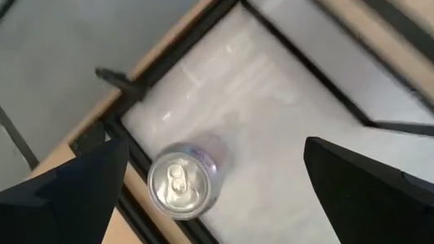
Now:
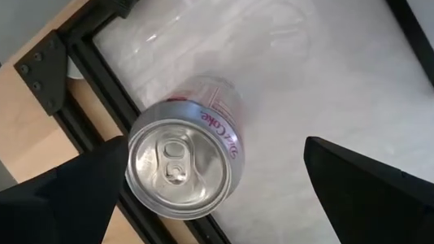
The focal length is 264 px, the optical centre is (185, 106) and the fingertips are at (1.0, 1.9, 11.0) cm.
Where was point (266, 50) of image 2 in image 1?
[251, 115]
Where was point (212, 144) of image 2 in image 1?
[198, 167]
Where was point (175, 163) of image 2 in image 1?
[177, 180]
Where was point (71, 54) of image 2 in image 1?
[108, 130]
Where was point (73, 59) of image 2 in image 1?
[109, 134]
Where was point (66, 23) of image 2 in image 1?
[102, 110]
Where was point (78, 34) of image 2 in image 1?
[111, 117]
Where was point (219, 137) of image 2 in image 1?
[202, 162]
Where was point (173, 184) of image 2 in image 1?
[177, 193]
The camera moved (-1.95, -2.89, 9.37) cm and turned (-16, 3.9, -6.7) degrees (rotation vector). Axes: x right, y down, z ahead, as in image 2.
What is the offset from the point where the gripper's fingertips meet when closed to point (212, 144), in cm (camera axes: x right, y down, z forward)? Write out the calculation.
Same point in image 1: (198, 167)
Lens distortion: small
With the camera's turn undone = (198, 167) rotated by (16, -3.9, 6.7) degrees = (177, 92)
Disparity in y = 92 − 144 = -52 px
Pixels from centre = 92 − 106 = -14 px
Depth = (focal length × move down − pixels from centre × move ahead) ÷ disparity = (264 × (-2.89) − (-14) × 9.37) ÷ (-52) = (-762.96 − (-131.18)) ÷ (-52) = -631.78 ÷ (-52) = 12.1 cm
Right of the camera = (x − centre x) × depth ÷ focal length = (212 − 185) × 12.1 ÷ 264 = 1.2 cm
Down from the camera = (y − centre y) × depth ÷ focal length = (144 − 106) × 12.1 ÷ 264 = 1.7 cm
From the fingertips = (right, down, depth) − fingertips = (1.2, 1.7, 12.1) − (1.0, 1.9, 11.0) = (0.2, -0.2, 1.1) cm
Would the fingertips close on that exact spot? maybe
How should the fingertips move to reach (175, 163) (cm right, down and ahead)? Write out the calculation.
Same point in image 1: (177, 180)
Lens distortion: small
With the camera's turn undone = (177, 180) rotated by (16, -3.9, 6.7) degrees = (155, 102)
Disparity in y = 102 − 163 = -61 px
Pixels from centre = 102 − 106 = -4 px
Depth = (focal length × move down − pixels from centre × move ahead) ÷ disparity = (264 × (-2.89) − (-4) × 9.37) ÷ (-61) = (-762.96 − (-37.48)) ÷ (-61) = -725.48 ÷ (-61) = 11.9 cm
Right of the camera = (x − centre x) × depth ÷ focal length = (175 − 185) × 11.9 ÷ 264 = -0.5 cm
Down from the camera = (y − centre y) × depth ÷ focal length = (163 − 106) × 11.9 ÷ 264 = 2.6 cm
From the fingertips = (right, down, depth) − fingertips = (-0.5, 2.6, 11.9) − (1.0, 1.9, 11.0) = (-1.5, 0.7, 0.9) cm
Would the fingertips close on that exact spot? maybe
